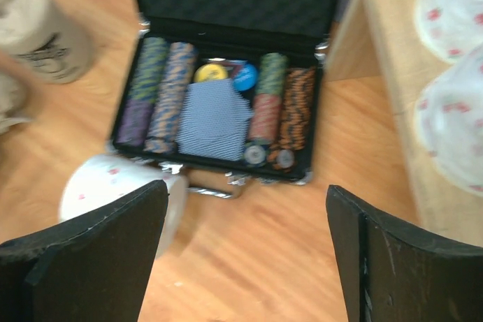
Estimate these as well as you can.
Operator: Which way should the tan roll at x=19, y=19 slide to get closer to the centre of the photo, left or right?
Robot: right
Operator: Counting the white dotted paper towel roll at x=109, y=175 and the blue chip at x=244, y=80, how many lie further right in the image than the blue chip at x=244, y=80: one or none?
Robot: none
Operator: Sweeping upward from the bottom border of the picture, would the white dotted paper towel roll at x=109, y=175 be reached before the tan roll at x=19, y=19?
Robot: yes
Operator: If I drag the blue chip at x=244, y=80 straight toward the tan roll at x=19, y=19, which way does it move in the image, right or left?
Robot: left
